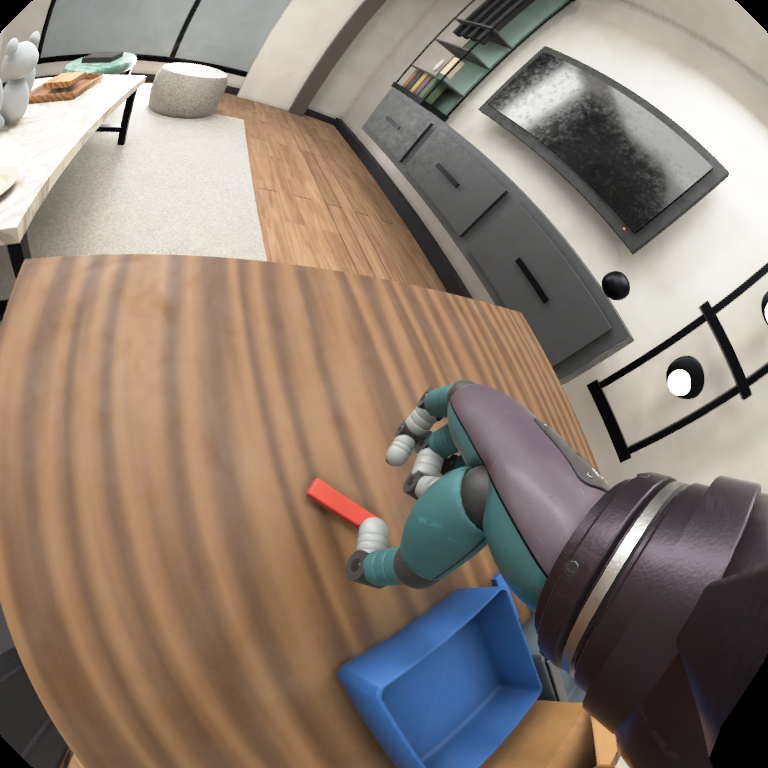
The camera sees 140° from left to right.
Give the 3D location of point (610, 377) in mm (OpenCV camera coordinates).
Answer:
(1214, -35, 1378)

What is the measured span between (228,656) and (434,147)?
6.901 feet

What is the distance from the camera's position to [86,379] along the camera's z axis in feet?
0.453

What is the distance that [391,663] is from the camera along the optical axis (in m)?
0.132

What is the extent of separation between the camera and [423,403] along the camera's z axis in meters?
0.183

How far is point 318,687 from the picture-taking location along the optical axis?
12.8 cm

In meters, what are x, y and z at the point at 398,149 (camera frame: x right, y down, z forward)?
(0.097, -1.566, 1.688)

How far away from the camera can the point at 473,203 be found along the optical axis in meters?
1.356

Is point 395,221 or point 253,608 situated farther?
point 395,221

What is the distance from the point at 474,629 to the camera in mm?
205

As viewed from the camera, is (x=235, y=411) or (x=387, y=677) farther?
(x=235, y=411)

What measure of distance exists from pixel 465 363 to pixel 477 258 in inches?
47.26

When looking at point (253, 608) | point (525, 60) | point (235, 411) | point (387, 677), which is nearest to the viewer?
point (387, 677)

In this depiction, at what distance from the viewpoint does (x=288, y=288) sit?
0.280 metres

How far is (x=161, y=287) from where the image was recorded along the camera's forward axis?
20.0cm

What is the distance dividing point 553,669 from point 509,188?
1.657 metres

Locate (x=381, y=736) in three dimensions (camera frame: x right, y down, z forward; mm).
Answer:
(-2, 226, 109)

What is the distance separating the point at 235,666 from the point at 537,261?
1.457 meters

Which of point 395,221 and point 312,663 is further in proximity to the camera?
point 395,221

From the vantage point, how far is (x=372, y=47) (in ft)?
7.700

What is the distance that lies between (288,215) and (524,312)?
56.88 inches

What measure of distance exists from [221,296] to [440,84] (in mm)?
3000

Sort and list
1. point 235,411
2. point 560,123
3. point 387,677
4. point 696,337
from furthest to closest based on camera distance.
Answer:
point 560,123 → point 696,337 → point 235,411 → point 387,677
